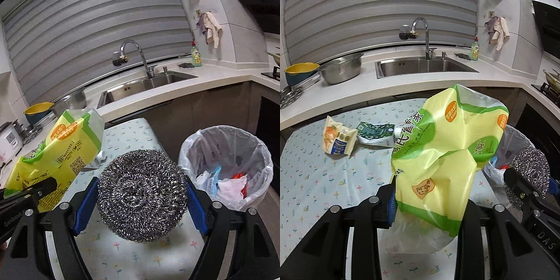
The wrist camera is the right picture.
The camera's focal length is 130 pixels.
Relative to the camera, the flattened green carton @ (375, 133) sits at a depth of 34.4 cm.
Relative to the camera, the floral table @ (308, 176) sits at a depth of 26.8 cm.
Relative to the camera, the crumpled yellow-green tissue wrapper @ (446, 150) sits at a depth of 10.7 cm.
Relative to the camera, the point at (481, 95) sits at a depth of 12.5 cm.
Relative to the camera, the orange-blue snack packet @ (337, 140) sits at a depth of 29.2 cm.
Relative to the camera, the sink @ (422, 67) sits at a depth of 89.8 cm.
